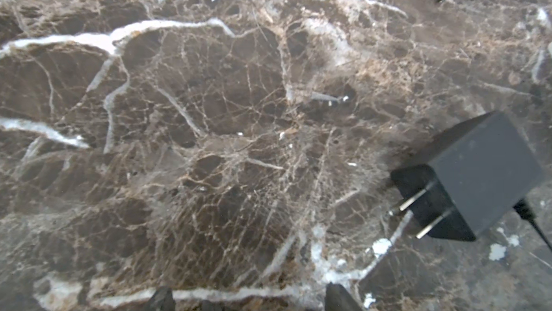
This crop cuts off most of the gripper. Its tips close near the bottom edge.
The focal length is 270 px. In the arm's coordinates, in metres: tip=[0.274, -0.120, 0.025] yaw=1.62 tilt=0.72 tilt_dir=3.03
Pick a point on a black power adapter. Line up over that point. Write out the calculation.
Black power adapter: pixel (467, 177)
Spot straight below the gripper: (239, 291)
Offset right in the picture ≈ 0.091 m
Offset up in the picture ≈ 0.043 m
Picture right, in the arm's axes = (cos(yaw), sin(yaw)) = (cos(1.62), sin(1.62)) = (-0.049, 0.999)
Picture up, in the arm's axes = (-sin(yaw), cos(yaw)) = (-0.999, -0.049)
Move = offset right * picture right + offset up * picture up = 0.091 * (-0.049, 0.999) + 0.043 * (-0.999, -0.049) = (-0.047, 0.089) m
Target = tip + move = (0.274, -0.120) + (-0.047, 0.089) = (0.227, -0.031) m
Length of the move = sqrt((-0.047)^2 + 0.089^2) = 0.101 m
Already lined up (within 0.02 m)? 0.101 >= 0.02, so no
